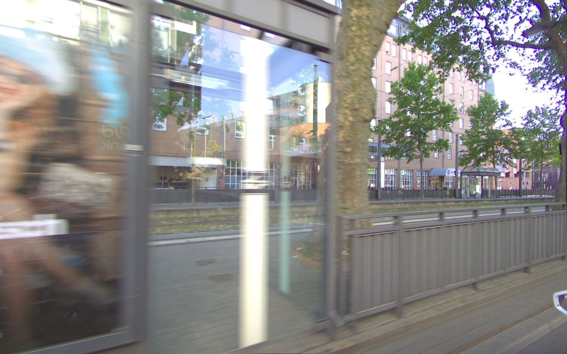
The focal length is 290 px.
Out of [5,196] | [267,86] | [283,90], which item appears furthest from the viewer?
[283,90]

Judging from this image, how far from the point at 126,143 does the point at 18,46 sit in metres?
0.59

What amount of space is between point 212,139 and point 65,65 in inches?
1102

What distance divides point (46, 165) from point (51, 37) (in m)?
0.59

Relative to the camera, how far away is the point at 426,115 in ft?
80.6

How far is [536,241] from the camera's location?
4488 millimetres

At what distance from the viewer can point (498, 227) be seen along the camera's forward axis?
3851 millimetres

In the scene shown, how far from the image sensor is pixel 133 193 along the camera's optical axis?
1.60 m

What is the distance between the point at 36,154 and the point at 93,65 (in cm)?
51

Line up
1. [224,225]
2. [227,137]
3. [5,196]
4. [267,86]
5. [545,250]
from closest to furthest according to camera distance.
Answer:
1. [5,196]
2. [267,86]
3. [545,250]
4. [224,225]
5. [227,137]

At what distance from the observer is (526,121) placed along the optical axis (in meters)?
39.9

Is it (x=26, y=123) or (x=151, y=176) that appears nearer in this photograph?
(x=26, y=123)

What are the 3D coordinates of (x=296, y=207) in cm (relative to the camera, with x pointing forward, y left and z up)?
(1579, -57, -149)

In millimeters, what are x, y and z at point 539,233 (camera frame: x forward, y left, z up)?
(4618, -4027, -826)

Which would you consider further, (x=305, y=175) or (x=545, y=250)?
(x=305, y=175)

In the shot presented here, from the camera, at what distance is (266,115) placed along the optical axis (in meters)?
2.12

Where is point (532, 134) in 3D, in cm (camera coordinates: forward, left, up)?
(3847, -3262, 572)

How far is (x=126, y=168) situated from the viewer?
160 centimetres

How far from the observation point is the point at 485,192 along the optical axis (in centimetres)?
3268

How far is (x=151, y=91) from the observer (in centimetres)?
176

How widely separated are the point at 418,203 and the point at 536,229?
17230 mm

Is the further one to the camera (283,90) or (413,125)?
(413,125)

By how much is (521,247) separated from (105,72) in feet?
17.5
